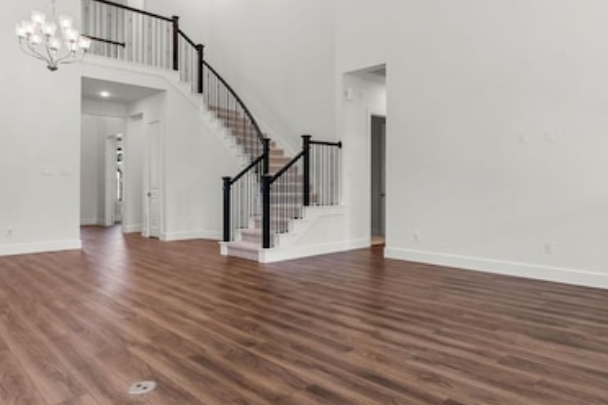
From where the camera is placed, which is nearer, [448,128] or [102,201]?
[448,128]

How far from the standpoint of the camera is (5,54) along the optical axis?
24.6 feet

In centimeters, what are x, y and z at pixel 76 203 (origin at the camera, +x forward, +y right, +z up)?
(814, -365, 1)

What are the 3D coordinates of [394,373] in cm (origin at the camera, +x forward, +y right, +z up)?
(259, 54, -99)

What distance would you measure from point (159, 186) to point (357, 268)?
5.25m

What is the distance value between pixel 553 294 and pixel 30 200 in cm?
761

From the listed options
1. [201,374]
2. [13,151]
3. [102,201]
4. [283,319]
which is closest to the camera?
[201,374]

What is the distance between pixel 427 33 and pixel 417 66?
450 millimetres

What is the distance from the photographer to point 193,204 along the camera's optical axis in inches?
372

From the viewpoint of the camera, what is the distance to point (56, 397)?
2.58m

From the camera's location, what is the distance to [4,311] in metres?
4.37

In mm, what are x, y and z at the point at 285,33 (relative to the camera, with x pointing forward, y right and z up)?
(9009, -314, 3388)

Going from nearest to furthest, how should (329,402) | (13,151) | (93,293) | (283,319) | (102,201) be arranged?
(329,402), (283,319), (93,293), (13,151), (102,201)

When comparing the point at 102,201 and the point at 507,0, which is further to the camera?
the point at 102,201

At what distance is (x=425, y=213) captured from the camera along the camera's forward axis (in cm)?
597

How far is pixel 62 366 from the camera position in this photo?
9.88 ft

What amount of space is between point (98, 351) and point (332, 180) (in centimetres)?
474

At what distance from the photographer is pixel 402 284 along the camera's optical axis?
15.6 feet

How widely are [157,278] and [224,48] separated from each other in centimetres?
657

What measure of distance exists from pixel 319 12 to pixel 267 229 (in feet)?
14.2

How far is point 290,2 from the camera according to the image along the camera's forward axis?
8.93 m

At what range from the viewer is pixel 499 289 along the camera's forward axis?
4.38 metres

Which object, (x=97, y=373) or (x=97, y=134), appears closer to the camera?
(x=97, y=373)
